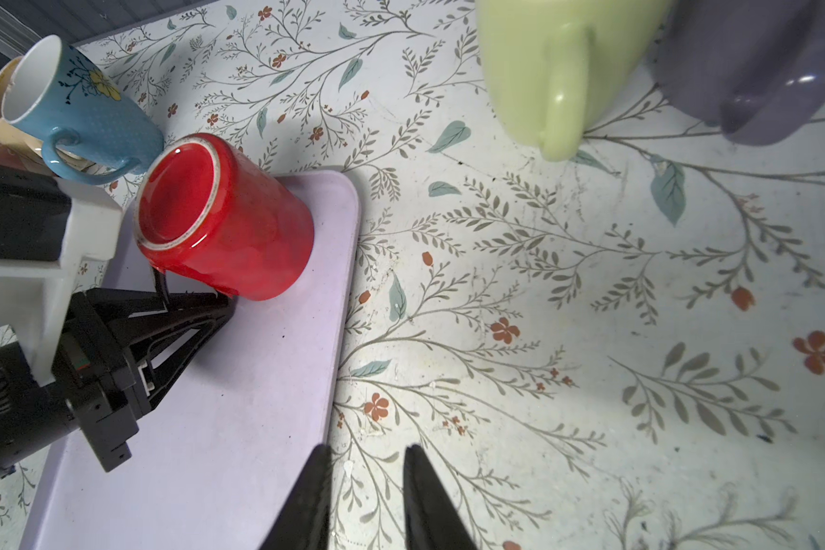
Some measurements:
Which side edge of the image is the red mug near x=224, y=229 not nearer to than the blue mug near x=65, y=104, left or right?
Left.

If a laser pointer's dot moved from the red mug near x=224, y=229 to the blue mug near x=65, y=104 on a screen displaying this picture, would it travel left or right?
Left.

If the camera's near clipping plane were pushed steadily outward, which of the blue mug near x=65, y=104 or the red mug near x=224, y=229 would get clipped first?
The red mug.

